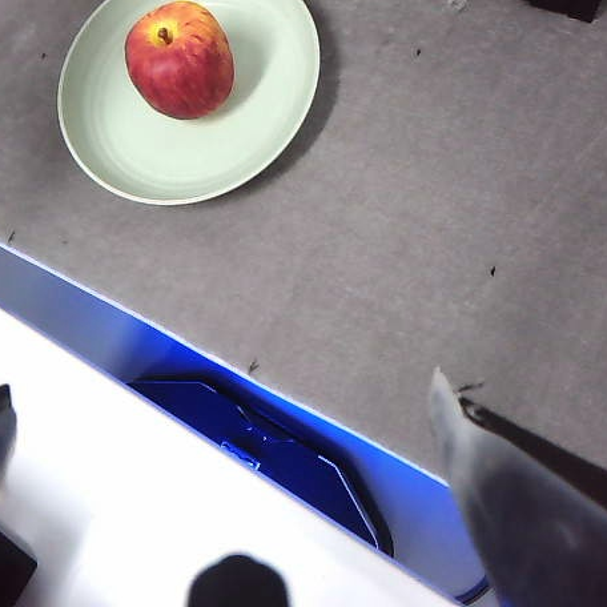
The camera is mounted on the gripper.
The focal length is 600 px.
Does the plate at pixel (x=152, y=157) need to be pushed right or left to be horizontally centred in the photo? right
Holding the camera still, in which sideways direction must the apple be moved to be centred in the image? right
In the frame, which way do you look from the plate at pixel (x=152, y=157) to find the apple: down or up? up
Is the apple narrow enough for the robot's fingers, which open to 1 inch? no
